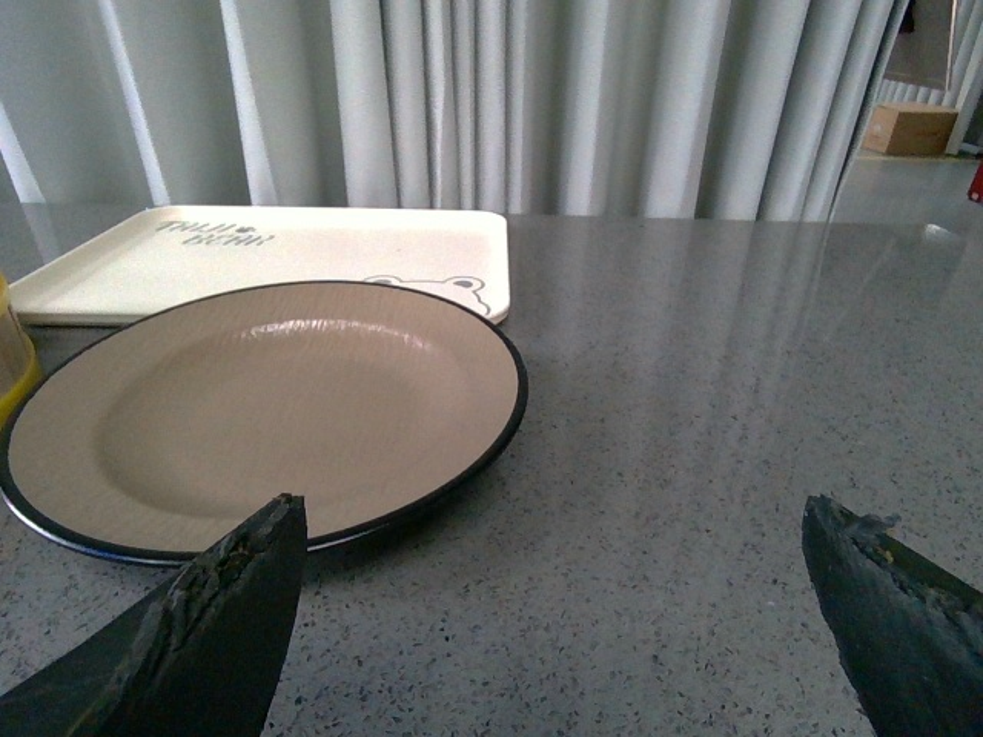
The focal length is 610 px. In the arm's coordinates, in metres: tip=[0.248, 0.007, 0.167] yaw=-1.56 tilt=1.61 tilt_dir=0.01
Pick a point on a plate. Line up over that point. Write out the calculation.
Plate: pixel (263, 406)
Where the gripper would land: below the picture
Error right in the picture ≈ -0.131 m
Error up in the picture ≈ 0.196 m
Picture right, in the arm's axes = (cos(yaw), sin(yaw)) = (cos(-1.56), sin(-1.56)) = (0.011, -1.000)
Picture up, in the arm's axes = (-sin(yaw), cos(yaw)) = (1.000, 0.011)
Move = error right × picture right + error up × picture up = -0.131 × (0.011, -1.000) + 0.196 × (1.000, 0.011) = (0.195, 0.133) m
Goal = tip + move = (0.248, 0.007) + (0.195, 0.133) = (0.443, 0.140) m
Distance to move = √(0.195² + 0.133²) = 0.236 m
Lined up before the move (within 0.02 m)? 0.236 ≥ 0.02, so no
